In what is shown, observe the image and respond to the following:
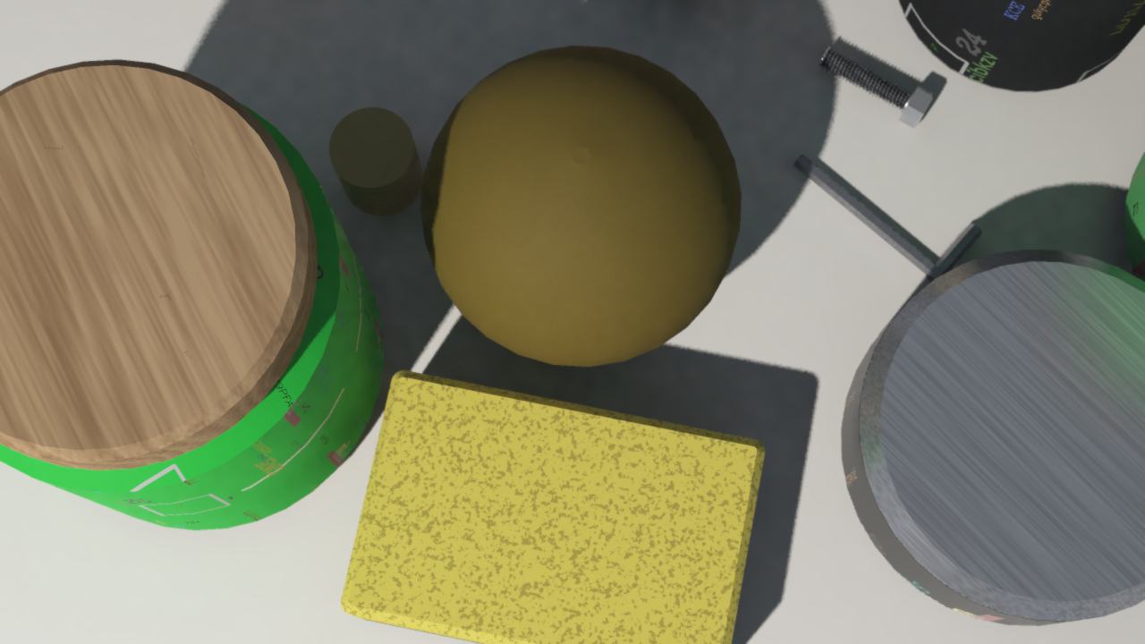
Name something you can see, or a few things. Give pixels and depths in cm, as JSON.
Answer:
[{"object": "hex key", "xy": [886, 229], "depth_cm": 40.3}, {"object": "can", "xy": [1008, 439], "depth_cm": 35.9}]

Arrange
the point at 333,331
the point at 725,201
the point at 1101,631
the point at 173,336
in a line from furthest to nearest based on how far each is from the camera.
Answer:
the point at 1101,631 → the point at 725,201 → the point at 333,331 → the point at 173,336

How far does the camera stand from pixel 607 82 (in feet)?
1.126

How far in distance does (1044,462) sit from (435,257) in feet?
0.470

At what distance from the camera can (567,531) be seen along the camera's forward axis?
36.0 cm

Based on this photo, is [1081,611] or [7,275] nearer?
[7,275]

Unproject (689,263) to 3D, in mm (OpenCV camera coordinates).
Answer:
(25, -13, 345)

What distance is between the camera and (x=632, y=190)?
0.335 m

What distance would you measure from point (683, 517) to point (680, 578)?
14 mm

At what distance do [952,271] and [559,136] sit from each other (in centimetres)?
10.1

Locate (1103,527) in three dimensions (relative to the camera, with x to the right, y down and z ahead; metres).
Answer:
(0.117, 0.045, 0.355)

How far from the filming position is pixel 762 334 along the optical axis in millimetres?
401

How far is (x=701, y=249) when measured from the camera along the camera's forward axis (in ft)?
1.135

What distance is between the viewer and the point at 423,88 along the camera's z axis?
415mm

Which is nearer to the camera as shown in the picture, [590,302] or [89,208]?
[89,208]

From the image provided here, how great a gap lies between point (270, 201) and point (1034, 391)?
17.5cm

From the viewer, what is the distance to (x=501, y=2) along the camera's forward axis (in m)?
0.421

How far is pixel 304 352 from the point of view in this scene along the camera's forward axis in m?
0.315
